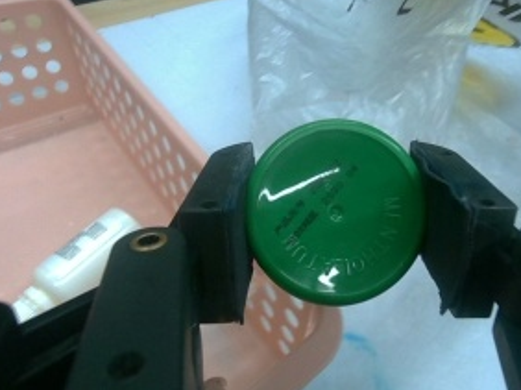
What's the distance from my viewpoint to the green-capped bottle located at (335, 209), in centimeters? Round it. 8 centimeters
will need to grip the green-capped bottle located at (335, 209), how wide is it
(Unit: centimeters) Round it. 4 centimeters
